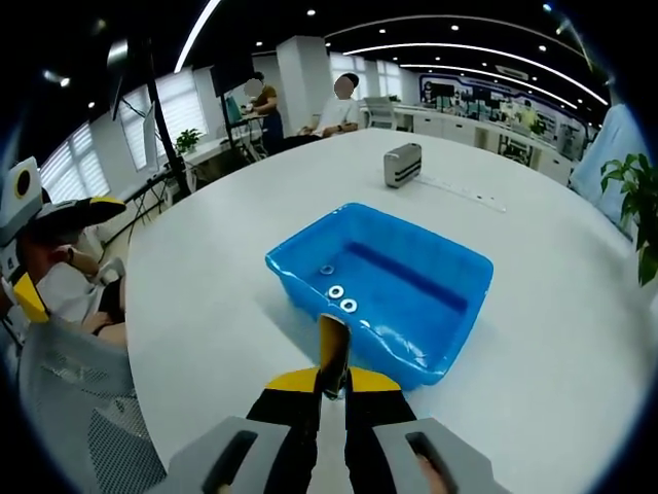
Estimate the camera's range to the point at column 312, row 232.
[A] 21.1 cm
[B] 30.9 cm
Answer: A
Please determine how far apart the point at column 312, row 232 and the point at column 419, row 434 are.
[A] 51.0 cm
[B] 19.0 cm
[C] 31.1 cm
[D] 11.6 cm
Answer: B
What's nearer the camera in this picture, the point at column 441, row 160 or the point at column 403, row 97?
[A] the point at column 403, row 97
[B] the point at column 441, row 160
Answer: B
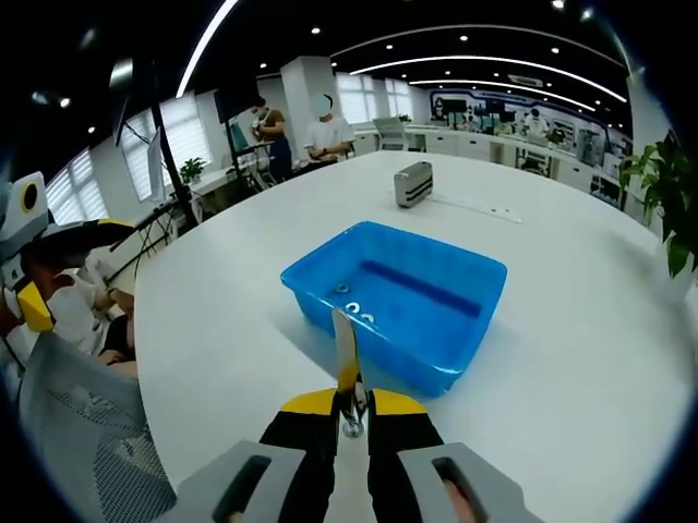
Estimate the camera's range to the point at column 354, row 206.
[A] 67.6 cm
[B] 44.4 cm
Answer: B
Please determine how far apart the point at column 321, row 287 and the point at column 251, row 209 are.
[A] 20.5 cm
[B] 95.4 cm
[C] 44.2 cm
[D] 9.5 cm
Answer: C
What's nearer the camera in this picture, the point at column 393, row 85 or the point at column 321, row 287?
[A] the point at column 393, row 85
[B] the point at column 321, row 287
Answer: B
